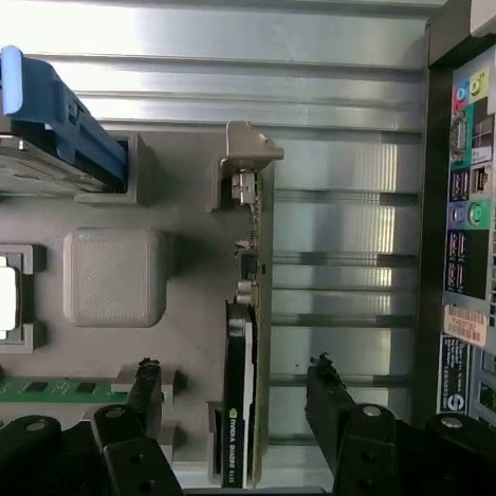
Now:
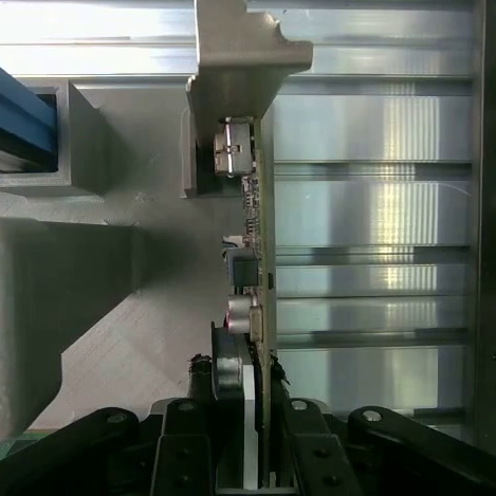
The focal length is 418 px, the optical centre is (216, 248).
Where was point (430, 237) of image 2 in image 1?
[388, 247]
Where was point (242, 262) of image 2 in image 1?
[247, 257]
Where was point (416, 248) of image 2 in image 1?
[377, 255]
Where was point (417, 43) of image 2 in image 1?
[382, 105]
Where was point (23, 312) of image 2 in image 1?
[160, 271]
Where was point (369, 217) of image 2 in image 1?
[343, 231]
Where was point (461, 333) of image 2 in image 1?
[408, 319]
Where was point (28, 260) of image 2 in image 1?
[161, 249]
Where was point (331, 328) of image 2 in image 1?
[313, 312]
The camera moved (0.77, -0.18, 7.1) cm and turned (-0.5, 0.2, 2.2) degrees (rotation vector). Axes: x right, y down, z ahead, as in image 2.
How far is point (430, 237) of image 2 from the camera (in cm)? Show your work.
Match in image 1: (388, 247)
Lens distortion: small
Corrected for the turn = (388, 247) rotated by (0.5, -0.2, -2.2) degrees = (386, 237)
Parallax in x = 386 - 430 = -44 px
Pixels from centre = 386 - 216 = 170 px
Depth = (focal length * move right - pixels from centre * move ahead) / parallax = (418 * 0.77 - 170 * 7.1) / (-44) = (321.86 - 1207) / (-44) = -885.14 / (-44) = 20.1 cm
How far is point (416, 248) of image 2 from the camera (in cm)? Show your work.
Match in image 1: (377, 255)
Lens distortion: small
Corrected for the turn = (377, 255) rotated by (0.5, -0.2, -2.2) degrees = (375, 245)
Parallax in x = 375 - 416 = -41 px
Pixels from centre = 375 - 216 = 159 px
Depth = (focal length * move right - pixels from centre * move ahead) / parallax = (418 * 0.77 - 159 * 7.1) / (-41) = (321.86 - 1128.9) / (-41) = -807.04 / (-41) = 19.7 cm
